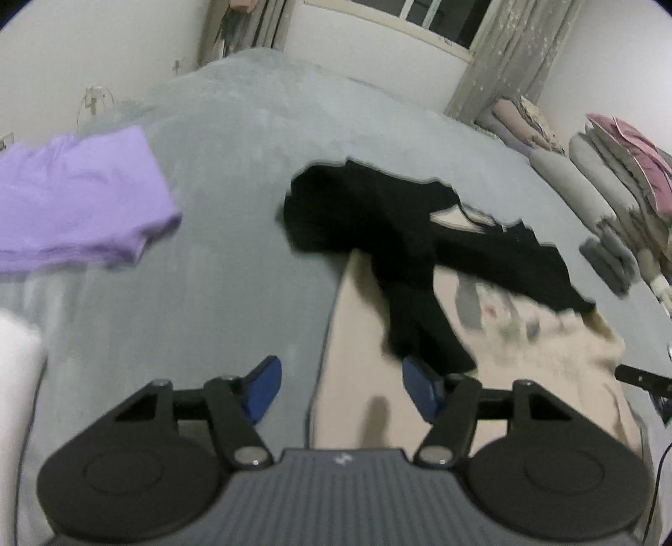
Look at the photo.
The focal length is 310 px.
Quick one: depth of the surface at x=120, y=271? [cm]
15.5 cm
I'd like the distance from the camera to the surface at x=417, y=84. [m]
2.044 m
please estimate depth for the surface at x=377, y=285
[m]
0.225 m
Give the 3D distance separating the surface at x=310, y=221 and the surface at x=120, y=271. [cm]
14.7 cm
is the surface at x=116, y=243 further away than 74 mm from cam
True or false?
true
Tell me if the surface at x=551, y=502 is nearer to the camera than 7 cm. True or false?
true
